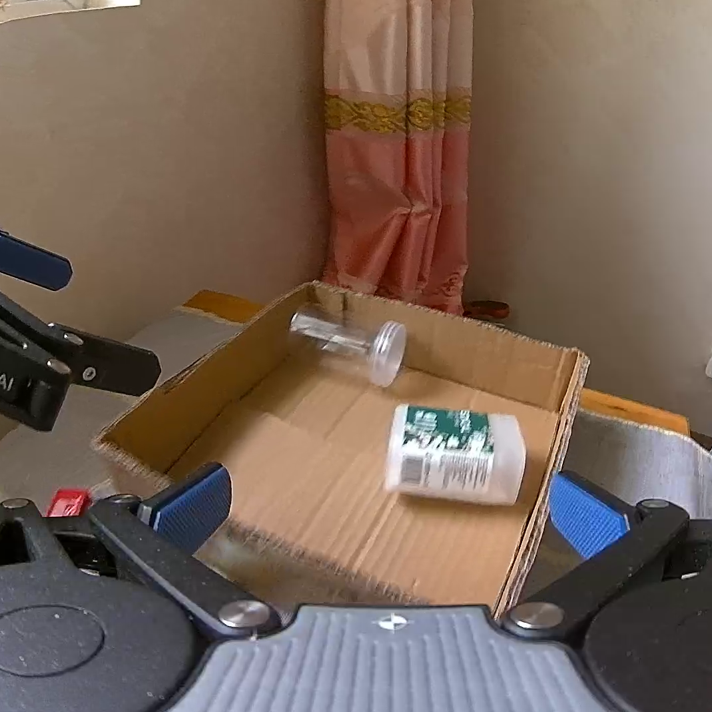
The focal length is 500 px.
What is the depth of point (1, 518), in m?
0.07
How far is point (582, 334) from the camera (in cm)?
109.8
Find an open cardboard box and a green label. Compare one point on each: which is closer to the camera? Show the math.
Open cardboard box: pixel (476, 346), depth ≈ 40.6 cm
Green label: pixel (453, 455), depth ≈ 28.9 cm
Comparison: 28.9 < 40.6
Closer to the camera: green label
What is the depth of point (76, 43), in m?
0.35
